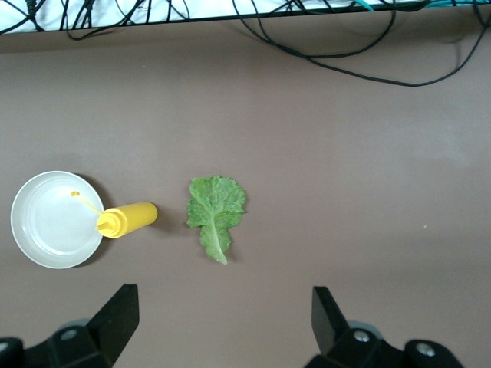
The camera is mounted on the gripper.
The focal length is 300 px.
the lettuce leaf near (216,213) axial distance ahead of gripper: 40.8 centimeters
the lettuce leaf near (216,213) L/R of the fingertips: left
the yellow squeeze bottle near (127,219) axial distance ahead of gripper: 31.2 centimeters
gripper lateral delta to the yellow squeeze bottle near (127,219): left 17.9 centimeters
